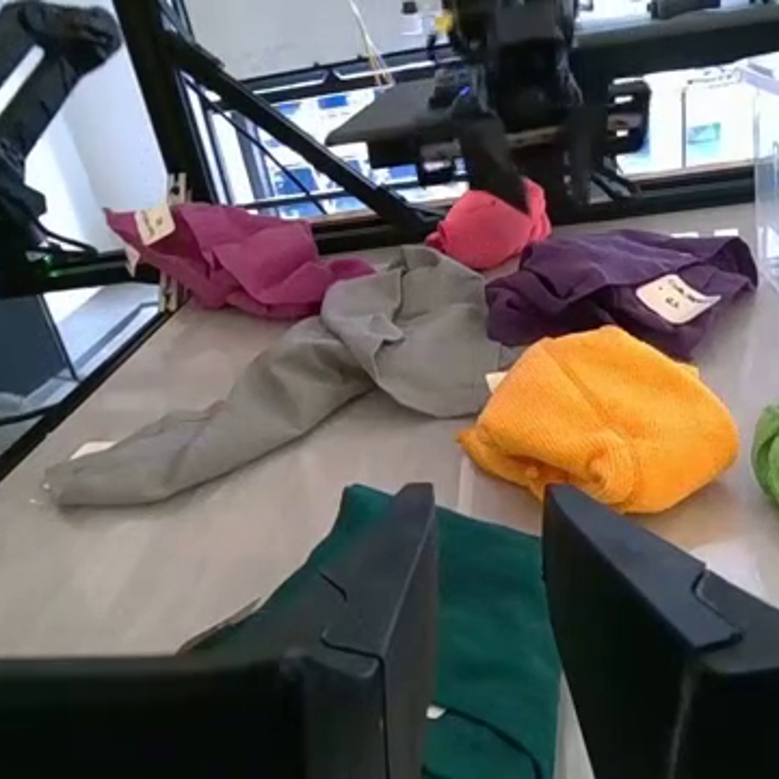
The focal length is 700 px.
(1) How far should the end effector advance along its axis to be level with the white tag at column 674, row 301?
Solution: roughly 34.2 cm
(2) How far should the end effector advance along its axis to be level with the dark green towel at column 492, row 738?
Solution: roughly 7.8 cm
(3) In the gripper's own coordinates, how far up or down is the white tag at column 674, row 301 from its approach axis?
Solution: 4.7 cm down
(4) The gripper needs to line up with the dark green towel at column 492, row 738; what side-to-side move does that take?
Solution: 1.2 cm to the right
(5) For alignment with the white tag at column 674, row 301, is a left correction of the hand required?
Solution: no
